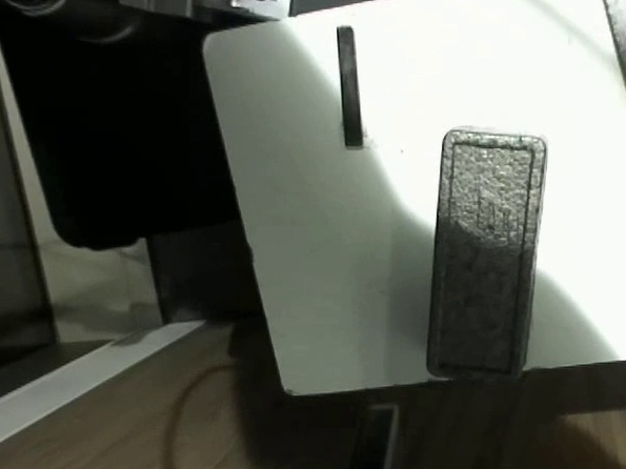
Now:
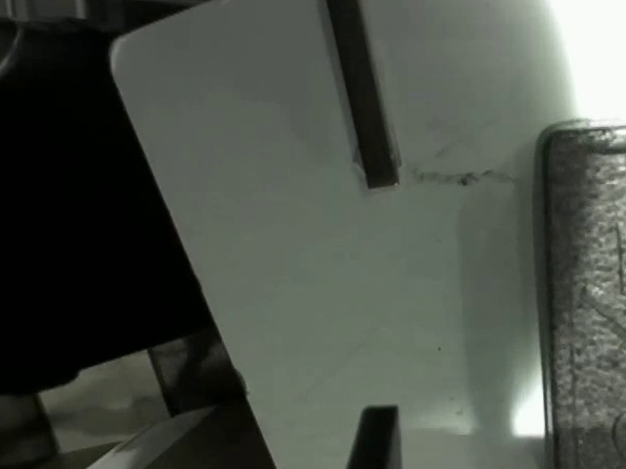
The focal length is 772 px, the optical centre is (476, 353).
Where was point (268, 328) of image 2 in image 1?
[274, 222]
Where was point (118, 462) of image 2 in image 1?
[110, 355]
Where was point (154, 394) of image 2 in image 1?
[151, 302]
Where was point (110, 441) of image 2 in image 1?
[106, 337]
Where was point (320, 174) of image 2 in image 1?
[318, 134]
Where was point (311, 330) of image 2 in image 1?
[300, 227]
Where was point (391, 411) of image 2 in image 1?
on the gripper
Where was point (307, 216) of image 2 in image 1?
[307, 158]
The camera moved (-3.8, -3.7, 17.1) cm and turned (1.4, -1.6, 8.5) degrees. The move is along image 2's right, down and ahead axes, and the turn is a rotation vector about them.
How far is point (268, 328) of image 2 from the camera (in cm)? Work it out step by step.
In image 1: (274, 222)
Lens distortion: small
Without the rotation = (274, 222) rotated by (-1.4, 1.6, -8.5) degrees = (282, 271)
Parallax in y = 271 - 328 = -57 px
Pixels from centre = 271 - 353 = -82 px
Depth = (focal length · move down - pixels from centre · move ahead) / parallax = (772 · (-3.7) - (-82) · 17.1) / (-57) = (-2856.4 - (-1402.2)) / (-57) = -1454.2 / (-57) = 25.5 cm
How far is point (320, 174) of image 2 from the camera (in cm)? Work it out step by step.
In image 1: (318, 134)
Lens distortion: small
Without the rotation = (318, 134) rotated by (-1.4, 1.6, -8.5) degrees = (312, 179)
Parallax in x = 312 - 320 = -8 px, too small to triangulate
Depth ≈ 24.3 cm
